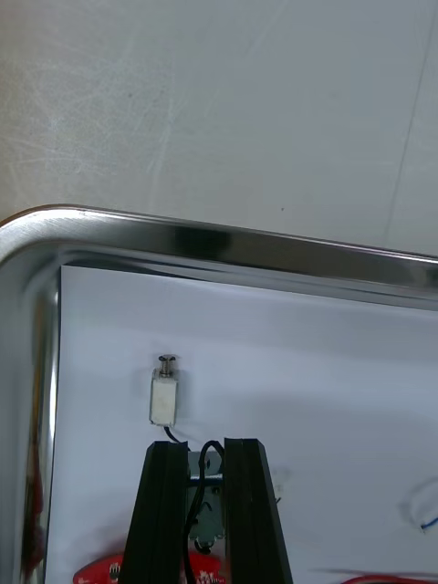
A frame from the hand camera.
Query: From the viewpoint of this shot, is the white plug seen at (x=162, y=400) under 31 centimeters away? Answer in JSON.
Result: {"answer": true}
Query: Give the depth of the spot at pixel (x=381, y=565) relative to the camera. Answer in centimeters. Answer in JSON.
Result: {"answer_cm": 17.5}
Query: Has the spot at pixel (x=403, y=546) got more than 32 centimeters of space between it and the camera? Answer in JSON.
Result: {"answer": false}
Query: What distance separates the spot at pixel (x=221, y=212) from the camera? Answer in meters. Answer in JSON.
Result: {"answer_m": 0.143}
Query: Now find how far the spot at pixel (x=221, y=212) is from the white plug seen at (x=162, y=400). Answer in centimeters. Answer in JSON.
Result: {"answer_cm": 7.9}
